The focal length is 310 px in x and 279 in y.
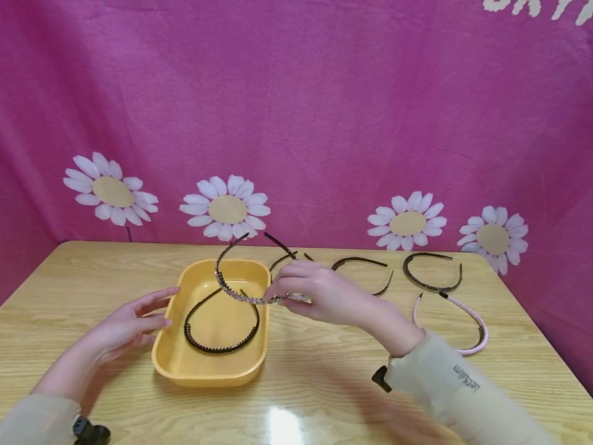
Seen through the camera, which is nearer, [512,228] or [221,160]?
[221,160]

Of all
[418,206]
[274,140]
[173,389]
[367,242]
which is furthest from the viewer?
[367,242]

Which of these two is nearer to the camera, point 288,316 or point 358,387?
point 358,387

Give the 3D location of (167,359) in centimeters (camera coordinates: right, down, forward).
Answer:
(-20.1, 23.7, 48.2)

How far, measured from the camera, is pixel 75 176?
1.945ft

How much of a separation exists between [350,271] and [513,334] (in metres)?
0.322

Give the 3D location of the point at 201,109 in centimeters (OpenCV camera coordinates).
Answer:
(-15.9, -21.0, 51.9)

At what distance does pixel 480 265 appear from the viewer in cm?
71.5

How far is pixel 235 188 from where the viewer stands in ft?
2.065

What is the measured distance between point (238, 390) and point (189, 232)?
14.64 inches

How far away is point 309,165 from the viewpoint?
1.964ft

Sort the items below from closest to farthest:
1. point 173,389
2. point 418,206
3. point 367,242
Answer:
point 173,389, point 418,206, point 367,242

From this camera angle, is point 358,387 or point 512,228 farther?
point 512,228

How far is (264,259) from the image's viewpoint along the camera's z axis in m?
0.698

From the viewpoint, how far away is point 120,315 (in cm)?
44.4

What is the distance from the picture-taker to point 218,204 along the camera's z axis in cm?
64.9

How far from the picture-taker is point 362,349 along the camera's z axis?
52.5cm

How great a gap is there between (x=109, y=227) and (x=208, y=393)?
1.474 ft

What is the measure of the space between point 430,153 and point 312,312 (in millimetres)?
435

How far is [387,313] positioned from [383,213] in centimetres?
35.1

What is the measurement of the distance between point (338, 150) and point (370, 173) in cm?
8.4

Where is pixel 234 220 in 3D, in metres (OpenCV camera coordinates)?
(-0.137, -0.005, 0.679)

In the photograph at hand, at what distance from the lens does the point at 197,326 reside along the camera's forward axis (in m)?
0.537
